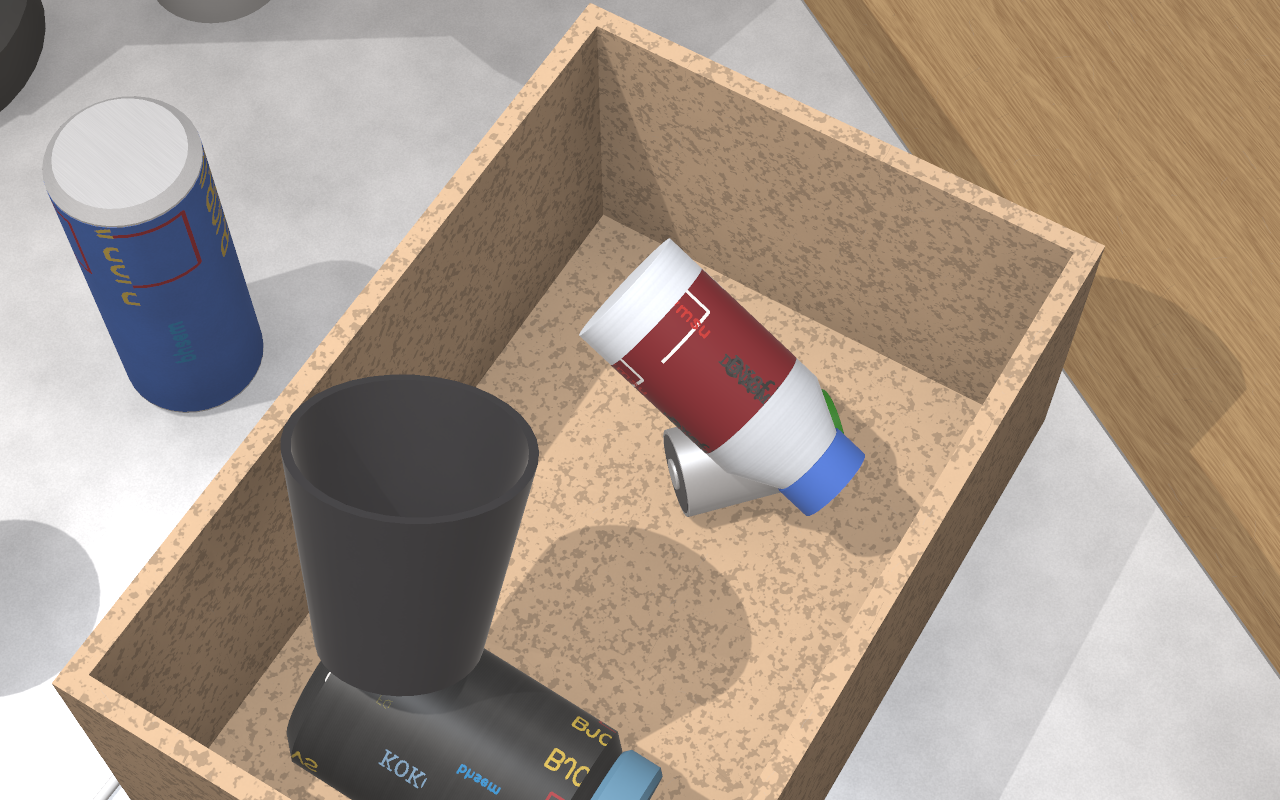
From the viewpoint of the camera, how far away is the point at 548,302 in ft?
2.662

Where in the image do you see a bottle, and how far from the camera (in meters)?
(723, 379), 0.698 meters

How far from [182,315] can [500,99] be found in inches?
7.64

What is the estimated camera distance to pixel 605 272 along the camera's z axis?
81.8 cm

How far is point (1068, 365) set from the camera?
5.356 feet

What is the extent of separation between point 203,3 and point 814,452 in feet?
1.130

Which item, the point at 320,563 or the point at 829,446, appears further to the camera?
the point at 829,446

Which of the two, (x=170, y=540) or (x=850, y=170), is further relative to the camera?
(x=850, y=170)

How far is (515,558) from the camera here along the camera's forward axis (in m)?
0.757

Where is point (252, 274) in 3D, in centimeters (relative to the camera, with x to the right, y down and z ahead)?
(-15.4, -5.0, 82.2)

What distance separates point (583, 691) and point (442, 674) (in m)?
0.108

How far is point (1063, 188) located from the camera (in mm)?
1715

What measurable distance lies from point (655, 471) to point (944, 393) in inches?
4.54

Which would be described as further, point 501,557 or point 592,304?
point 592,304

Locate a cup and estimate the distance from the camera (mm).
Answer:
(405,571), 596 mm

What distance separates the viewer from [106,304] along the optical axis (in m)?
0.728

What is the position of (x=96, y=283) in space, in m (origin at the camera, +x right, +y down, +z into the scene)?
(-0.188, -0.040, 0.717)

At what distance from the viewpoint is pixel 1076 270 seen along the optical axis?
0.679 metres

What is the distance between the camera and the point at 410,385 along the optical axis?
644mm
